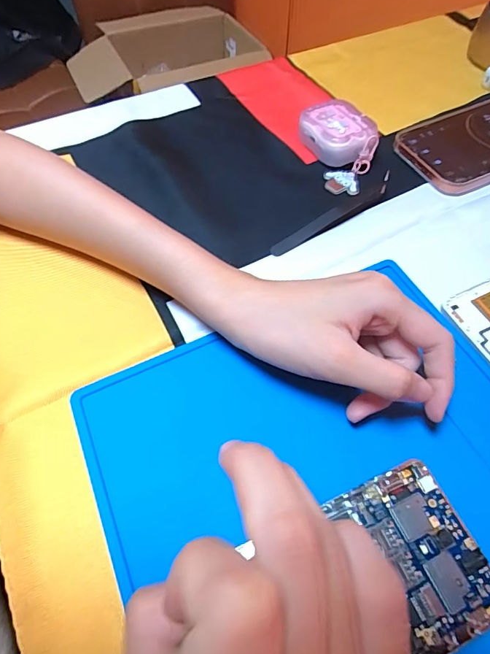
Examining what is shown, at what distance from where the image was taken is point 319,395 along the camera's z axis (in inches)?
9.32

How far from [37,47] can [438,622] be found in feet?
4.409

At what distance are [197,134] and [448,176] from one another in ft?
0.728

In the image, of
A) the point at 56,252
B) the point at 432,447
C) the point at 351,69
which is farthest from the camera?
the point at 351,69

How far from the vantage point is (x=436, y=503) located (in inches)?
8.12

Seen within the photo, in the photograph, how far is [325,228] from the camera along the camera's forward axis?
0.305 metres

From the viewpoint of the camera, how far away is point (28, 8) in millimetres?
974

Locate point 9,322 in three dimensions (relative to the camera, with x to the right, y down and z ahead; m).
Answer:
(-0.157, -0.004, 0.279)

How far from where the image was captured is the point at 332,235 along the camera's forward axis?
30.8cm

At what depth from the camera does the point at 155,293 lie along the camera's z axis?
276mm

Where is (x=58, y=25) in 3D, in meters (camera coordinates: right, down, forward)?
(-0.487, -0.792, 1.036)

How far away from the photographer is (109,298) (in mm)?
279

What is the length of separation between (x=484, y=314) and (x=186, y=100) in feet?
1.079

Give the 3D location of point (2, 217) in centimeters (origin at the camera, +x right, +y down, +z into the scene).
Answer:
(-17.1, -7.8, 29.0)

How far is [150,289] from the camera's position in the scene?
27.7cm

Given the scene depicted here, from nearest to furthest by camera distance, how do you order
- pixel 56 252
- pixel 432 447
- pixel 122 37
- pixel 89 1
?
pixel 432 447 → pixel 56 252 → pixel 122 37 → pixel 89 1

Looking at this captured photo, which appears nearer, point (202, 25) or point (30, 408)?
point (30, 408)

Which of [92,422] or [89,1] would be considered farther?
[89,1]

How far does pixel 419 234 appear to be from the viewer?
305 mm

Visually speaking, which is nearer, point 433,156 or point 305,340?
point 305,340

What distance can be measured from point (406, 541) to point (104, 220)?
0.233 m

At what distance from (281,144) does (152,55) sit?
78.4 cm

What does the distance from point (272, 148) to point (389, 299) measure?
22.5 cm
